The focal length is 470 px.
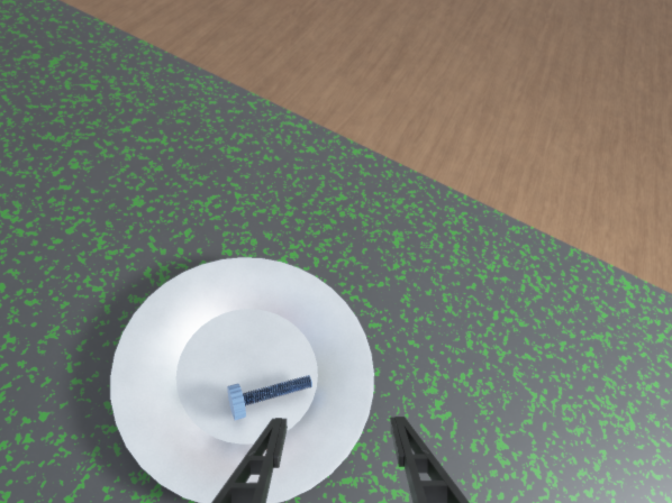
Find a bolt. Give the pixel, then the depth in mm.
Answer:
(263, 394), 269 mm

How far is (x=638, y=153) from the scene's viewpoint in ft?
6.084

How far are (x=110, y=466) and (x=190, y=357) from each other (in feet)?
0.225

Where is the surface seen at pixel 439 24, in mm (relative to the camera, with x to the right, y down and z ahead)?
(462, -1012, 2103)

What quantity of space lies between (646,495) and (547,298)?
14.4 centimetres

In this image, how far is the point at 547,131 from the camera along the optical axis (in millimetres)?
1804

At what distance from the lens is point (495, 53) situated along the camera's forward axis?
206.0cm

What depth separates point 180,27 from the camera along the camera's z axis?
1684 mm

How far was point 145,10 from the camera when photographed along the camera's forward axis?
1697 mm

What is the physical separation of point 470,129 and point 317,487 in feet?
5.349

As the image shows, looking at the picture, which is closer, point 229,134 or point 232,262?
point 232,262

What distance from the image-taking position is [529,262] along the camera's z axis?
1.295ft

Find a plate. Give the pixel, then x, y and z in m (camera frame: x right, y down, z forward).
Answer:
(250, 348), at (-0.054, 0.061, 0.296)

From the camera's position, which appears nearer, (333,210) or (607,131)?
(333,210)

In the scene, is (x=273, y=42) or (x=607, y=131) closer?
(x=273, y=42)

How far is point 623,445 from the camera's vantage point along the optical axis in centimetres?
31.7

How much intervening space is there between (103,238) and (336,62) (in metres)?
1.613

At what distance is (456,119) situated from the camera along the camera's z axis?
172.4 centimetres

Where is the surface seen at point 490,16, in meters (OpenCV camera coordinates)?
(0.735, -1.121, 2.252)
